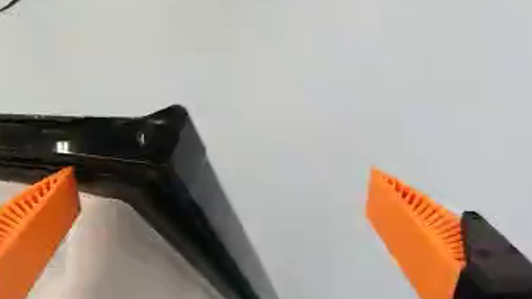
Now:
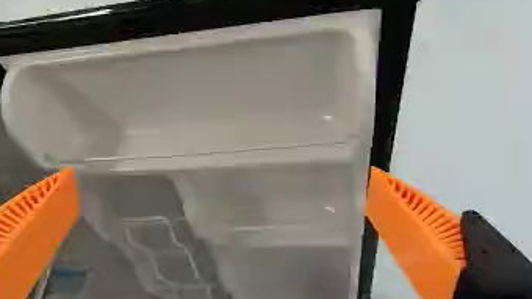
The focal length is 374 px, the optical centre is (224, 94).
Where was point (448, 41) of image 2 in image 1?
out of view
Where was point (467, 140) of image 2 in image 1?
[322, 62]
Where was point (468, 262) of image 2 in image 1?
on the gripper
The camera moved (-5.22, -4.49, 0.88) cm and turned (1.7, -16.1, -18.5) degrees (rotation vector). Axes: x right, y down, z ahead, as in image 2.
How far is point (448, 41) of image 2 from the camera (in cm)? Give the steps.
In image 1: out of view, so can't triangulate
Depth by eye ≈ 143.1 cm
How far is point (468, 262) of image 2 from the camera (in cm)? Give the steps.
In image 1: it moves with the camera, so can't triangulate
Depth by eye ≈ 11.8 cm
